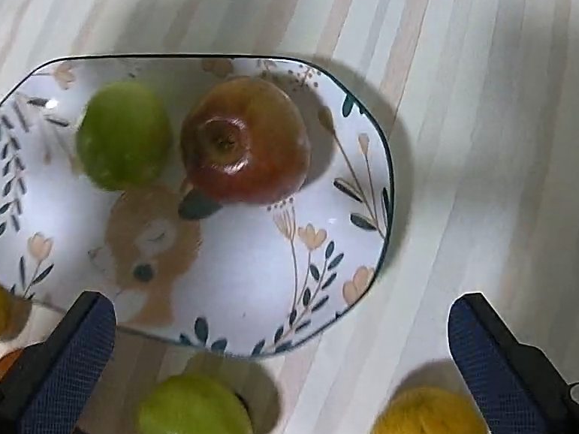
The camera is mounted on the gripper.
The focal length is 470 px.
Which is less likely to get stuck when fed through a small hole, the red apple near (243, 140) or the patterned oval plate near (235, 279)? the red apple
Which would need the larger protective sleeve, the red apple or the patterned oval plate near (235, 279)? the patterned oval plate
